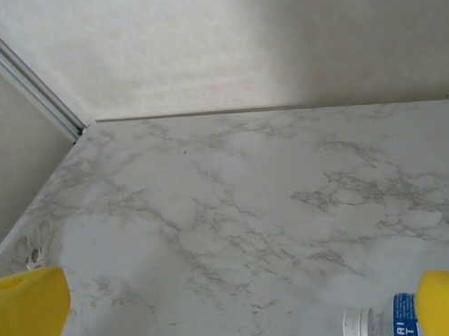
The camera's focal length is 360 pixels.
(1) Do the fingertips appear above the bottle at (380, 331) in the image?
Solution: Yes.
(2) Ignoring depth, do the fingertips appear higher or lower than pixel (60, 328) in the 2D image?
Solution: In the 2D image, the fingertips appear higher than pixel (60, 328).
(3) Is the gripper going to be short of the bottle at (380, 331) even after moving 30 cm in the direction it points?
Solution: No
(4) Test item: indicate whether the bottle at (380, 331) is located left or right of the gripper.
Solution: Confirmed: right.
